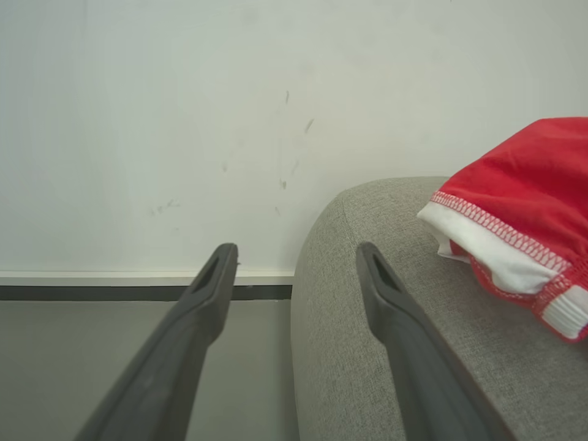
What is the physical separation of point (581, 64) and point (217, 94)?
493 mm

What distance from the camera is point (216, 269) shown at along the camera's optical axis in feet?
0.318

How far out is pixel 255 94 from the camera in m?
0.394

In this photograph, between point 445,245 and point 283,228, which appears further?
point 283,228

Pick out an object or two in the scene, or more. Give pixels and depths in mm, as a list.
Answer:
- seat (356, 343): 186 mm

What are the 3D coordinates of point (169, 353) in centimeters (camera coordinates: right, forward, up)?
(-2.9, 6.8, -3.1)

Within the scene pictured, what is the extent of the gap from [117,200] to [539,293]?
0.506m

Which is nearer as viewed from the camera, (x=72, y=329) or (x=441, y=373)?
(x=441, y=373)

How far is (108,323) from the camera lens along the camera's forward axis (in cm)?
51.3

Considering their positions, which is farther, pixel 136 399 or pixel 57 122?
pixel 57 122

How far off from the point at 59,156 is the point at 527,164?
0.522 m

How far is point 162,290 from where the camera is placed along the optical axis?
0.544 meters

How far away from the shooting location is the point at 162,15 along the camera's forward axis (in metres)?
0.348

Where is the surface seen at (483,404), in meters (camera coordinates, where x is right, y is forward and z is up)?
(0.036, 0.050, -0.034)

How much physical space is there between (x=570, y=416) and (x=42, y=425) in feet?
1.838

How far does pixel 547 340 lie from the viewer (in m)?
0.134

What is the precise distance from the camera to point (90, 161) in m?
0.425

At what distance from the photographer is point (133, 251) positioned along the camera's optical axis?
50.5 cm
